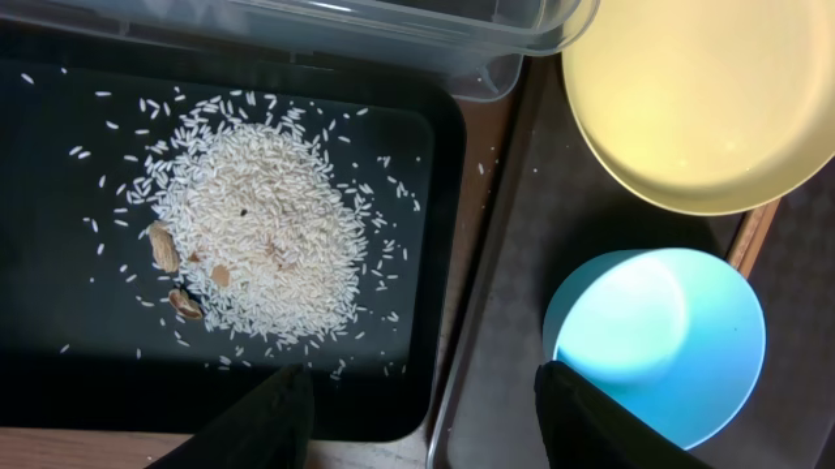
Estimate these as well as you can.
Compute the lateral displacement of the black tray located at <97, 390> from the center of the fingertips. left: 7 inches
Project the fingertip-to-black tray located at <97, 390> vector onto the approach axis: how long is it? 4 inches
